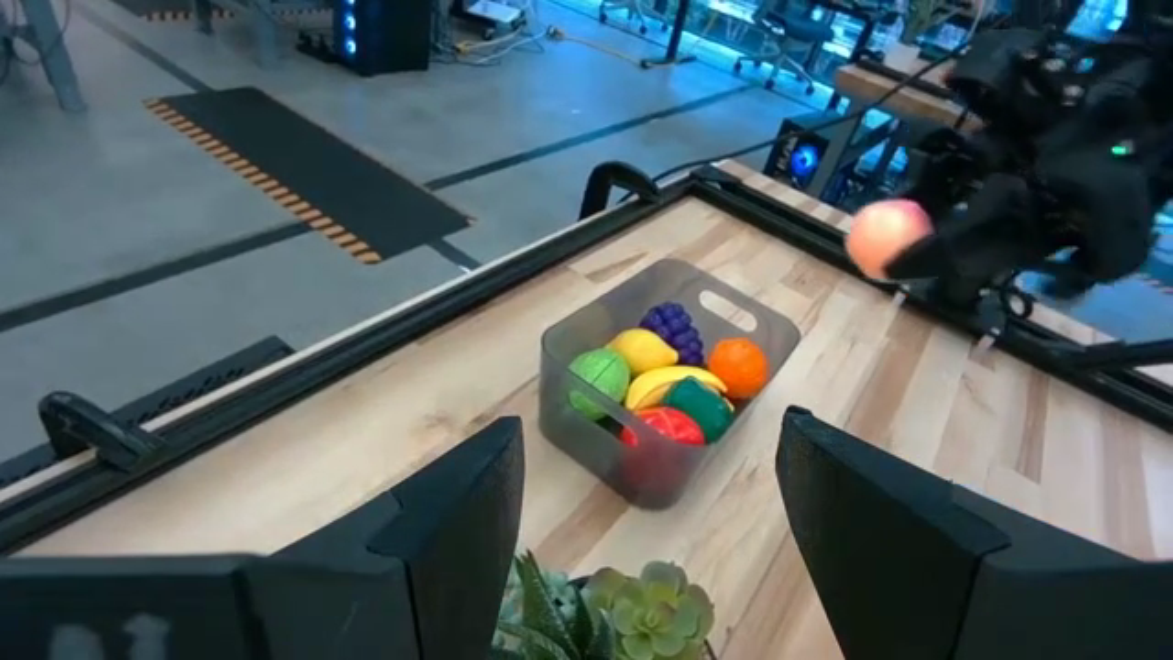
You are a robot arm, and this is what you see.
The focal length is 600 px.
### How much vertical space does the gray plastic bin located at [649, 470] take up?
7.3 centimeters

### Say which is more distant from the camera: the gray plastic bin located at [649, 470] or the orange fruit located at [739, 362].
the orange fruit

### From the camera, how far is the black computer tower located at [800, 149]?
269.5 centimeters

